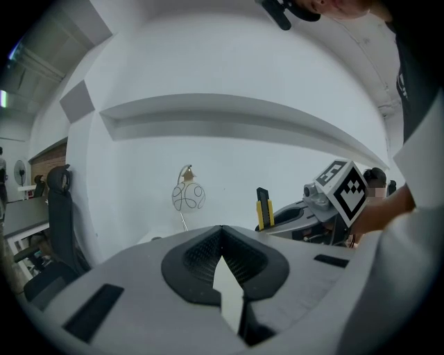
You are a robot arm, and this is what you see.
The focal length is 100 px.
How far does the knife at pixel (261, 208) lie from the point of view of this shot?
~6.5 in
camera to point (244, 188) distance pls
~22.8 in
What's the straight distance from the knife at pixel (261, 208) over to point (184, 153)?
~19.5 in
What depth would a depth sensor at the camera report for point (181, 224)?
~22.2 in
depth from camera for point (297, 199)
~24.1 in
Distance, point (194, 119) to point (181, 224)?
~24.1 in
